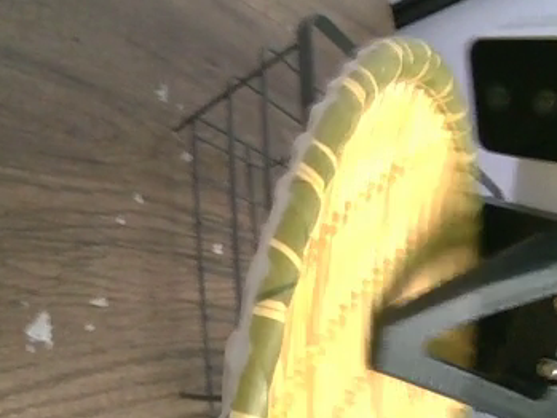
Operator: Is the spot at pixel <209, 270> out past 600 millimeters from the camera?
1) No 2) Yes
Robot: 1
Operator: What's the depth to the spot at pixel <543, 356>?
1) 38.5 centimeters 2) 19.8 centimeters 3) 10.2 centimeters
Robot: 2
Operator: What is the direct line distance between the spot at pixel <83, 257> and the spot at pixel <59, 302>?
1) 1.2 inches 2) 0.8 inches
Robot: 1
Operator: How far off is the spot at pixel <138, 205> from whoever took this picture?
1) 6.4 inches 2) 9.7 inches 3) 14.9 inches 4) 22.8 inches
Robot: 3
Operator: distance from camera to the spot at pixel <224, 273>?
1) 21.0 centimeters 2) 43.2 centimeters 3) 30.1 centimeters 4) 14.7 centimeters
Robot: 2
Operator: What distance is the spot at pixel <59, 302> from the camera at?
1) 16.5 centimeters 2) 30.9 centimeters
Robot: 2
